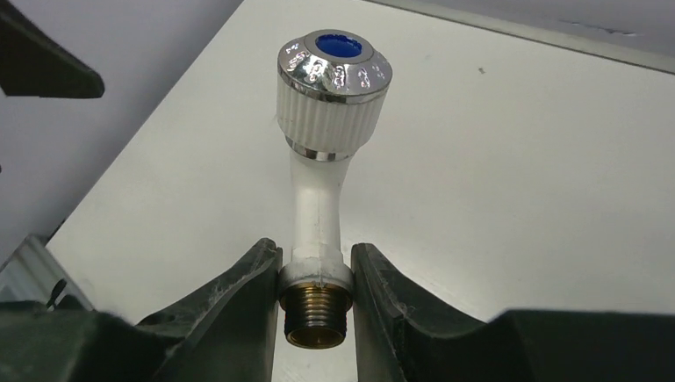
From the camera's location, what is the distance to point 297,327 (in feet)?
0.373

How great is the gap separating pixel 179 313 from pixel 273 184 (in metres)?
0.519

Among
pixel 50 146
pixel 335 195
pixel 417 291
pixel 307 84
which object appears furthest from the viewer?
pixel 50 146

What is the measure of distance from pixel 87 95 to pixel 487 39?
0.534 m

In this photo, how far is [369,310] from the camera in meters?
0.101

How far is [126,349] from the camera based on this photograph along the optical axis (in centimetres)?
3.8

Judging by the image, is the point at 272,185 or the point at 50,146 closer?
the point at 272,185

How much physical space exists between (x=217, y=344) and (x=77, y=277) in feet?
2.385

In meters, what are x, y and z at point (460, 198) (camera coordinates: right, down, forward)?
(0.157, 0.009, 0.489)

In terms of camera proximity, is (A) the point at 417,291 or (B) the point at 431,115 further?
(B) the point at 431,115

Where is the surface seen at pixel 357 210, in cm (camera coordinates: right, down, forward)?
(2.7, 2.7, 52.5)

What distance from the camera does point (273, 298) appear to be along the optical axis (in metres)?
0.121

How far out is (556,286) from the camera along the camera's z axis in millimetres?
418

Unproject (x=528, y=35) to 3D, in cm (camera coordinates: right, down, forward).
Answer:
(27.5, -22.4, 55.4)

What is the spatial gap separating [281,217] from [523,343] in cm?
53.4

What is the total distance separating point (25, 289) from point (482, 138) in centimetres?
80.6

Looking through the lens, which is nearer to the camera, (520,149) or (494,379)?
(494,379)

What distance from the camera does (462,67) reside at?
56.7 cm

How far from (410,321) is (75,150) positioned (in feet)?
2.701

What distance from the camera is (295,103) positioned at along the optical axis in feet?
0.408

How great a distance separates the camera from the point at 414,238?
486 millimetres

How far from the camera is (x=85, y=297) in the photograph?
1.995 ft

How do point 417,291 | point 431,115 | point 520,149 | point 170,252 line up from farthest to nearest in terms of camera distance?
point 170,252, point 431,115, point 520,149, point 417,291
